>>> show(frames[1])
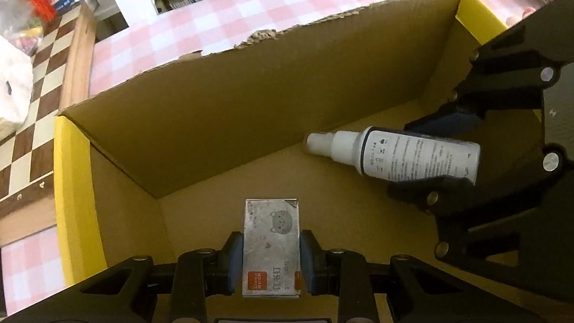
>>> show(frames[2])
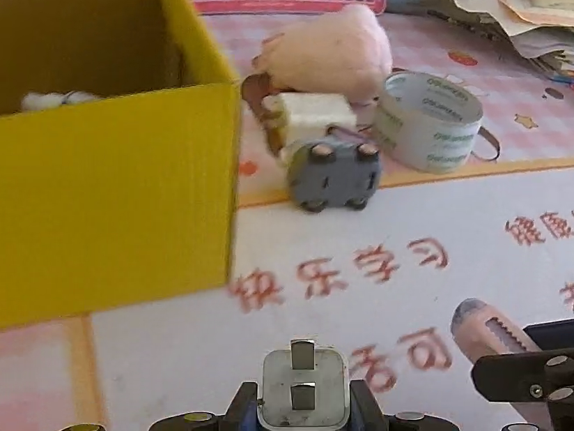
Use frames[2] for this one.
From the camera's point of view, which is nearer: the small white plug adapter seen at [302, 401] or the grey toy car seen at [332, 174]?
the small white plug adapter
